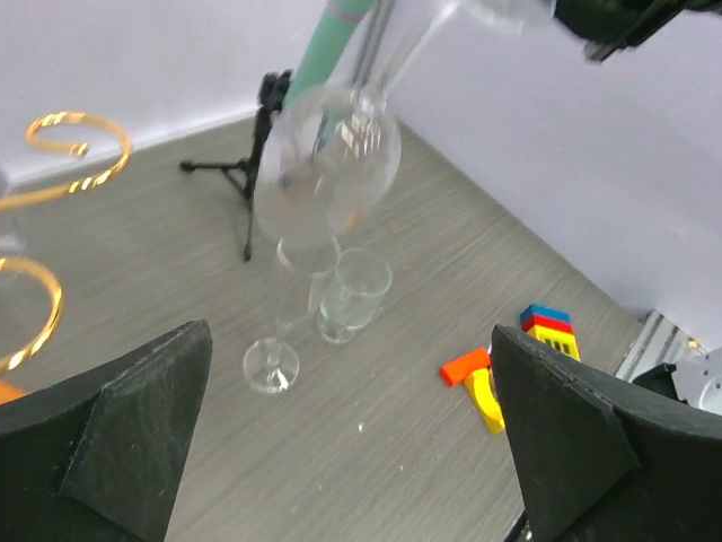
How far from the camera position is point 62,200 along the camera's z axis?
0.623 meters

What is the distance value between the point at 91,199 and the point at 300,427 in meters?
0.407

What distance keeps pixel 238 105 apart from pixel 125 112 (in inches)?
8.08

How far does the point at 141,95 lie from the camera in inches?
27.15

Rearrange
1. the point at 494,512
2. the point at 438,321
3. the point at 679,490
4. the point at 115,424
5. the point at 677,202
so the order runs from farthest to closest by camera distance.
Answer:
the point at 677,202 > the point at 438,321 > the point at 494,512 > the point at 115,424 > the point at 679,490

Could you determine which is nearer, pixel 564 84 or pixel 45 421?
pixel 45 421

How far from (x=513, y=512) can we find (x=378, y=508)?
0.161 metres

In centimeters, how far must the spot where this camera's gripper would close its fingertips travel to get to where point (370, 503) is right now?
41.9

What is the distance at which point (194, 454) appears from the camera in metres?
0.482

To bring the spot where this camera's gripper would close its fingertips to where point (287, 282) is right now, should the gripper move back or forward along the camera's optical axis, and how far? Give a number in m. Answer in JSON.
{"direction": "forward", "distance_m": 0.270}

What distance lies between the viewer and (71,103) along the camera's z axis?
624mm

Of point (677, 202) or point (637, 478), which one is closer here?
point (637, 478)

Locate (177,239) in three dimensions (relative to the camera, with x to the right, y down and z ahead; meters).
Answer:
(-0.241, -0.041, 0.638)

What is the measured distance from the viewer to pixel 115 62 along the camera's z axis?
62.9 cm

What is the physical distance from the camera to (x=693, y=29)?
63.5cm

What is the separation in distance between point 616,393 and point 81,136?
0.748m

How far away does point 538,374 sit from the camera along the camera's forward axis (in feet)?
0.361

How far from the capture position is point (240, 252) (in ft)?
2.157

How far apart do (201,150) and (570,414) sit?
0.756m

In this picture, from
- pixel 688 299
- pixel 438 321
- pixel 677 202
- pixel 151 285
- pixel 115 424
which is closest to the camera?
pixel 115 424

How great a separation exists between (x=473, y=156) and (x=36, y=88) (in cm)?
70.3

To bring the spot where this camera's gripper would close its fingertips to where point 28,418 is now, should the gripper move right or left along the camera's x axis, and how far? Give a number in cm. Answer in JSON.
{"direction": "left", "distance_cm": 4.8}

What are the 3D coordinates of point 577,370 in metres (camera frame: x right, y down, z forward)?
(0.046, 0.021, 0.103)

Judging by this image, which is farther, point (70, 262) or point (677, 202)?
point (677, 202)

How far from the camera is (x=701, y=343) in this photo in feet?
2.648

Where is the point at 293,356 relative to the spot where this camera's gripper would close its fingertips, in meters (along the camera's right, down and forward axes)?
(-0.076, 0.083, 0.435)

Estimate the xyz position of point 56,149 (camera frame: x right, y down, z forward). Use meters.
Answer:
(-0.411, -0.164, 0.650)
